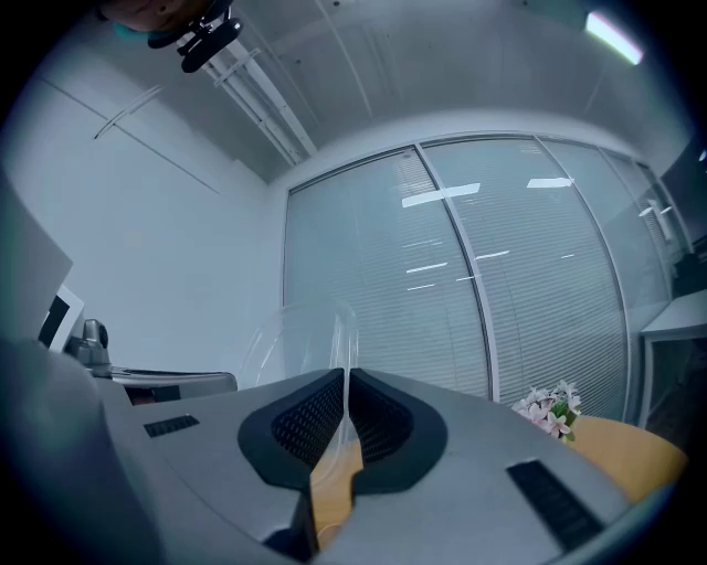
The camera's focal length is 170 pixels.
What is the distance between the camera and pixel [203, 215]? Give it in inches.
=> Around 29.9 inches.
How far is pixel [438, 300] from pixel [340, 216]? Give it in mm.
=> ~748 millimeters
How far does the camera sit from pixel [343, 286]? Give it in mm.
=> About 894 millimeters from the camera.
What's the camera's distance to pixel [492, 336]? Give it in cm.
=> Depth: 58.6 centimeters.
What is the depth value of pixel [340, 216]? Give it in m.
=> Around 1.008 meters.
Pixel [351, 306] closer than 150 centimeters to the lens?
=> Yes
